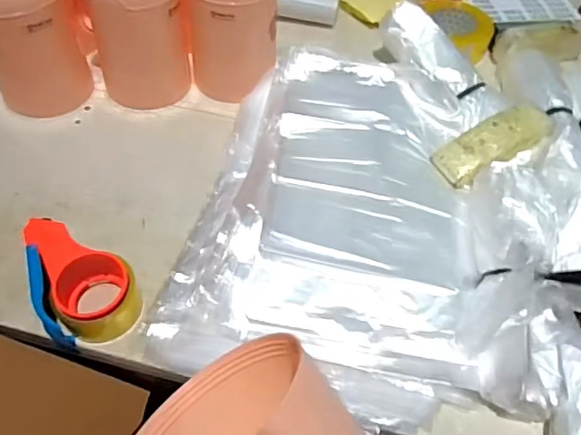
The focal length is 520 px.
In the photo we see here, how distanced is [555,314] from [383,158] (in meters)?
0.27

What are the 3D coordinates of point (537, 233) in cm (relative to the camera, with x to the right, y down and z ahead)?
(29.2, 1.9, 62.7)

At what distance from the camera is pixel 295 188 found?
65.3 centimetres

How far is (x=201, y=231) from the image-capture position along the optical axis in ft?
2.19

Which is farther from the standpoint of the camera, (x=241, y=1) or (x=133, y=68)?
(x=133, y=68)

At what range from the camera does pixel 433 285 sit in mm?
599

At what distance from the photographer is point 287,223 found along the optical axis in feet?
2.04

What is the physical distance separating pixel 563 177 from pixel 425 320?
296 millimetres

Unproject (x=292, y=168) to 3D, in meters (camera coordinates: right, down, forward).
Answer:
(0.002, -0.064, 0.676)

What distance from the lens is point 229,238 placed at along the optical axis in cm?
62.4

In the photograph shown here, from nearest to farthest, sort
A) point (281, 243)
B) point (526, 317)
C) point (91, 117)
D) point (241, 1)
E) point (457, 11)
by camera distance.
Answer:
point (526, 317), point (281, 243), point (241, 1), point (91, 117), point (457, 11)

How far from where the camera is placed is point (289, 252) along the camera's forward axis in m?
0.60

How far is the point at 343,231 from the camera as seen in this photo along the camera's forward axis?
616mm

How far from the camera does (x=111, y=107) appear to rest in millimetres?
805

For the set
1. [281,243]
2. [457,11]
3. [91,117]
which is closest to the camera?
[281,243]

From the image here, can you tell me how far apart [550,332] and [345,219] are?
0.810 feet

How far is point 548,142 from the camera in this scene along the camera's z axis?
75.2 cm

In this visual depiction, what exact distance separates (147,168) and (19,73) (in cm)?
23.7

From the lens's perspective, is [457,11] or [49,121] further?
[457,11]

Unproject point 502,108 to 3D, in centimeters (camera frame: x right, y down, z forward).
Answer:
(31.6, -16.3, 78.8)

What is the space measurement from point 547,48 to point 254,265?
0.69 m

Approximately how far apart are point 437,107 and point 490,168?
0.13 metres

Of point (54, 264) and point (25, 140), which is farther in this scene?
point (25, 140)
